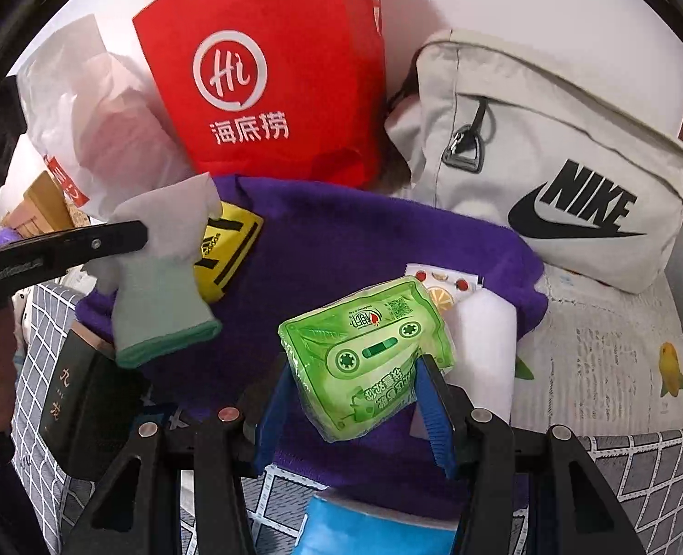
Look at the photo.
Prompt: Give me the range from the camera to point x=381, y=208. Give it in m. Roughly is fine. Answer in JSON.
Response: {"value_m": 0.24}

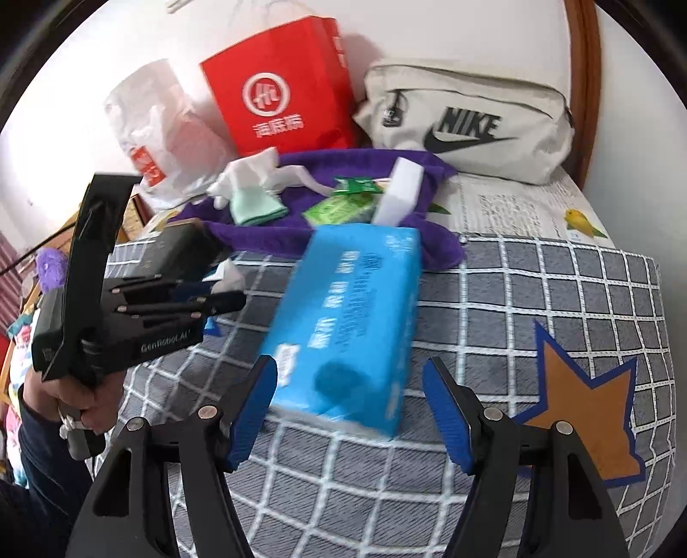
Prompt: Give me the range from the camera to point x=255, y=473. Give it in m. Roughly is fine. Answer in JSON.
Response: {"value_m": 0.16}

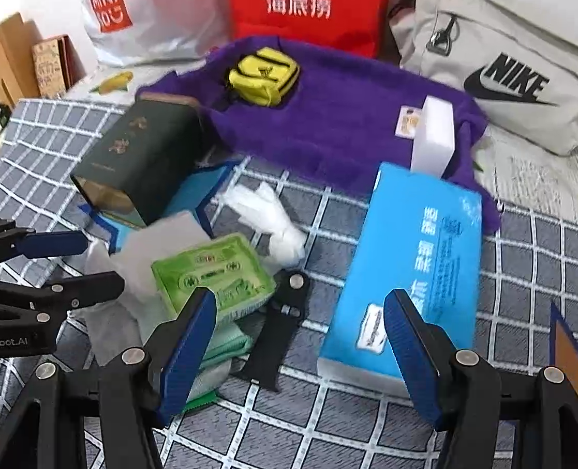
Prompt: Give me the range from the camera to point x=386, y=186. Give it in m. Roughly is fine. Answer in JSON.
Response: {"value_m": 0.22}

